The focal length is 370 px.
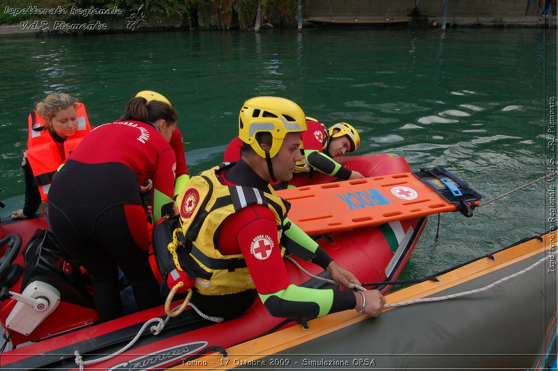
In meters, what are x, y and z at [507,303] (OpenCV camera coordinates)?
(1.37, 0.71, 2.22)

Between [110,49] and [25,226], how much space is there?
526 inches

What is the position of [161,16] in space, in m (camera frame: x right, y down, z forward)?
(-6.33, -9.13, 20.03)

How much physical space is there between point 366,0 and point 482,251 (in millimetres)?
21234

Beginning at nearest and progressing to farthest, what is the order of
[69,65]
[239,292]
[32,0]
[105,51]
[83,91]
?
[239,292], [83,91], [69,65], [105,51], [32,0]

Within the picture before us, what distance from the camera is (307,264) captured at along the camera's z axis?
2.64 meters

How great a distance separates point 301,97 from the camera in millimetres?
8359

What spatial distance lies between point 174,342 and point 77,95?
26.6 ft

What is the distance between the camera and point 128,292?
2555 mm

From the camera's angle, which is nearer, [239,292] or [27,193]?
[239,292]

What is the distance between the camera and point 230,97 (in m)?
8.37

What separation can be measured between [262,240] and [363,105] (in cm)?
685

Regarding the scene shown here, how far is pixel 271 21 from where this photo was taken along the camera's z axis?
821 inches

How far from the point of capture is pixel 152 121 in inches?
103

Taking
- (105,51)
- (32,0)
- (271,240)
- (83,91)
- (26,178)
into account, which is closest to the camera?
(271,240)

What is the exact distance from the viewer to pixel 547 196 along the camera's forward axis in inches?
190

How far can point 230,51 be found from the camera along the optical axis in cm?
1392

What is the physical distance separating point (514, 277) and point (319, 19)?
21.4 meters

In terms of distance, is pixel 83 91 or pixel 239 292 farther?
pixel 83 91

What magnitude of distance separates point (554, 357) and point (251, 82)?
347 inches

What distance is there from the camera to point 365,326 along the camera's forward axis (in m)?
2.04

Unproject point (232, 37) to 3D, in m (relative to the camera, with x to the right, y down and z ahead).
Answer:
(-2.18, -6.92, 17.41)

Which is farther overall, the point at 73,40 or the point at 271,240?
the point at 73,40
